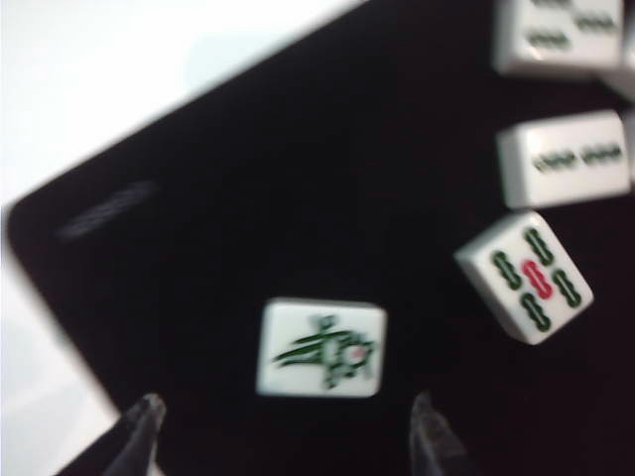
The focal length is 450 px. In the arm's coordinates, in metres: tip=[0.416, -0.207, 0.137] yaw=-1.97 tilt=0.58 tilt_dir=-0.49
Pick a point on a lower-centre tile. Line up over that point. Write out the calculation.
Lower-centre tile: pixel (320, 346)
Spot straight below the gripper: (288, 354)
Offset right in the image: about 0.011 m
Offset up in the image: about 0.004 m
Image right, in the arm's axes = (cos(yaw), sin(yaw)) = (cos(-1.97), sin(-1.97)) = (-0.389, -0.921)
Image up, in the arm's axes = (-sin(yaw), cos(yaw)) = (0.921, -0.389)
Move = offset right * image right + offset up * image up = 0.011 * (-0.389, -0.921) + 0.004 * (0.921, -0.389) = (-0.001, -0.012) m
Goal = tip + move = (0.416, -0.207) + (-0.001, -0.012) = (0.415, -0.219) m
Length of the move = sqrt((-0.001)^2 + (-0.012)^2) = 0.012 m
Already lined up (within 0.02 m)? 0.012 < 0.02, so yes
